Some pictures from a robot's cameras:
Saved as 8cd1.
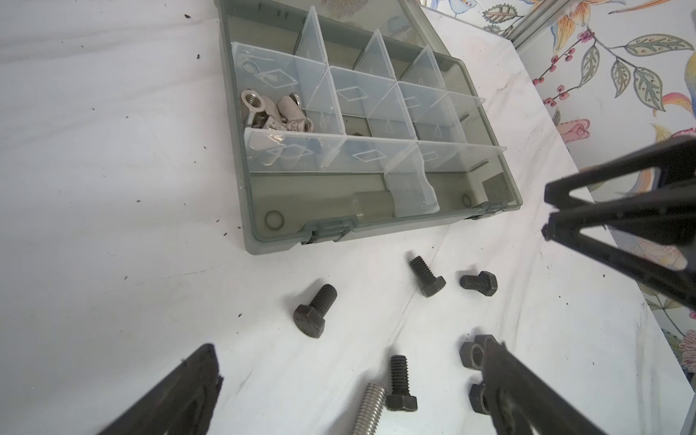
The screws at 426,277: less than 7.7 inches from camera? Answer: Nope.
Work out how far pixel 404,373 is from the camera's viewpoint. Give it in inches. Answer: 8.4
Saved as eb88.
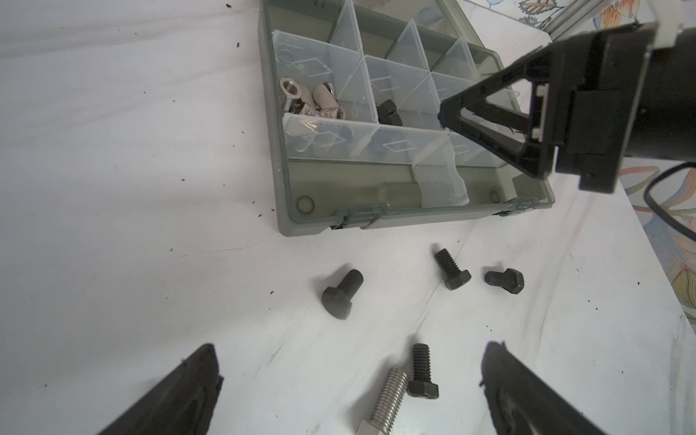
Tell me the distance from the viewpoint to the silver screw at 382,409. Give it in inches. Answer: 7.5
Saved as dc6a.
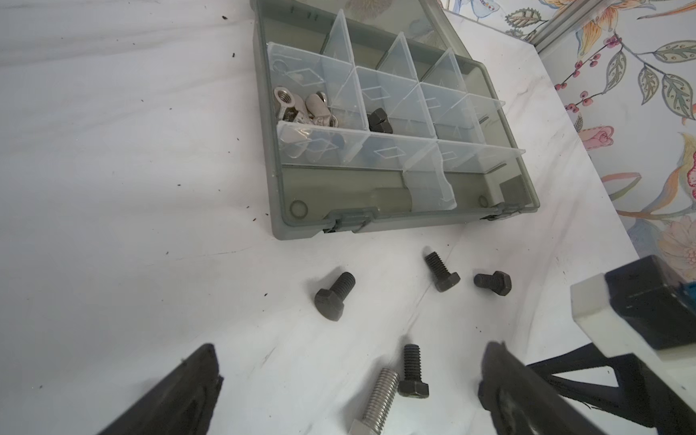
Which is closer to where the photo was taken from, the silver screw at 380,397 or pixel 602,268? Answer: silver screw at 380,397
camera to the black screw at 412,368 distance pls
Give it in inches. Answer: 8.5
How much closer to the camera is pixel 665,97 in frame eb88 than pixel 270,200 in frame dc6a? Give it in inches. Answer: 3.6
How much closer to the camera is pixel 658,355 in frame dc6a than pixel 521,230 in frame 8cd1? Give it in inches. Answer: 9.2
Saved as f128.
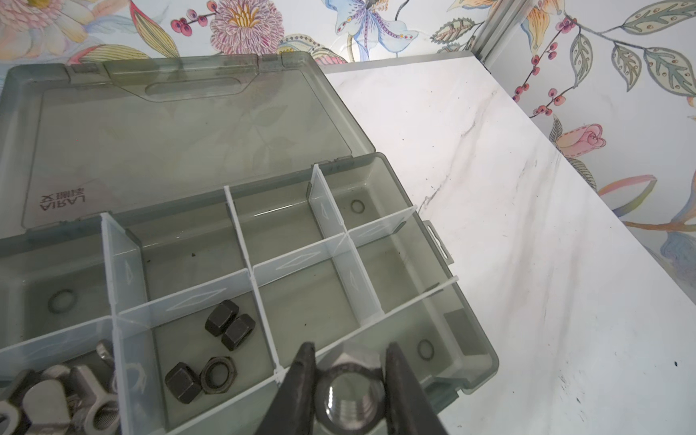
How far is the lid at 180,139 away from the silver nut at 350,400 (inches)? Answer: 11.4
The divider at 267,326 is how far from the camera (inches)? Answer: 6.6
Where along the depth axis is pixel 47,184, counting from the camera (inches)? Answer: 8.3
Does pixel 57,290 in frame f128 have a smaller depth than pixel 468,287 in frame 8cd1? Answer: Yep.
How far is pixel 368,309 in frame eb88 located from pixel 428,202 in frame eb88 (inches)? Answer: 4.4
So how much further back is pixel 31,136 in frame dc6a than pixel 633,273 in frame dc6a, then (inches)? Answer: 0.9
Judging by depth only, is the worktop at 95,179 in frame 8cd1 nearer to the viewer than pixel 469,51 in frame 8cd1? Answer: Yep.
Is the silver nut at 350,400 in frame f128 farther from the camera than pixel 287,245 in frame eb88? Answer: Nope.
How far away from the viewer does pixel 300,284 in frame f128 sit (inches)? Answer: 9.4
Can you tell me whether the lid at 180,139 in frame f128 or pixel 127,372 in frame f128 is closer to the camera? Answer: pixel 127,372 in frame f128
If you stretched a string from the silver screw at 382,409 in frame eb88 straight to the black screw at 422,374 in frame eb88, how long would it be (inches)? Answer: 1.6
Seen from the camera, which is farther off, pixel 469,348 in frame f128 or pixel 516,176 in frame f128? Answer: pixel 516,176 in frame f128
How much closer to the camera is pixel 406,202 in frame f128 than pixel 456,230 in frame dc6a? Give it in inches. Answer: 2.2
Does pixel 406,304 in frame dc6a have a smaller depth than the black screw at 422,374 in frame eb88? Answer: Nope.
